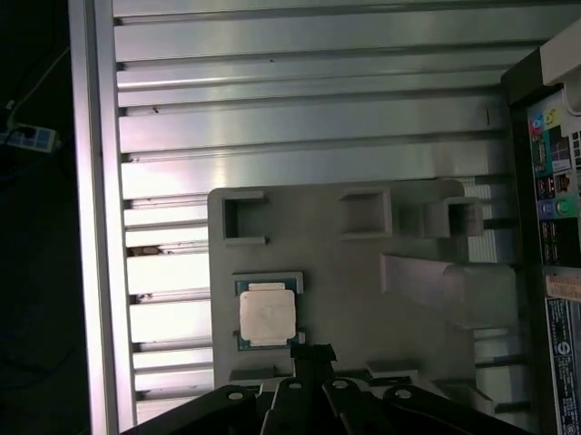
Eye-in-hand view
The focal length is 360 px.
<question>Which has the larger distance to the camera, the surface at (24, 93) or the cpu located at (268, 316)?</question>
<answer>the surface at (24, 93)</answer>
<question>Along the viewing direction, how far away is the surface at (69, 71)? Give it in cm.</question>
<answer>approximately 112.4 centimeters</answer>
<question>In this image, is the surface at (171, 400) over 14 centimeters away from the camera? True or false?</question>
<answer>true</answer>
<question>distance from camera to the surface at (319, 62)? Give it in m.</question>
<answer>approximately 0.312 meters</answer>
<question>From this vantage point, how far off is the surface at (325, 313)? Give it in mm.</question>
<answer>approximately 297 millimeters</answer>
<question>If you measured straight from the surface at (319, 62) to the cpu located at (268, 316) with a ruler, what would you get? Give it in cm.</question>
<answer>approximately 22.0 centimeters</answer>
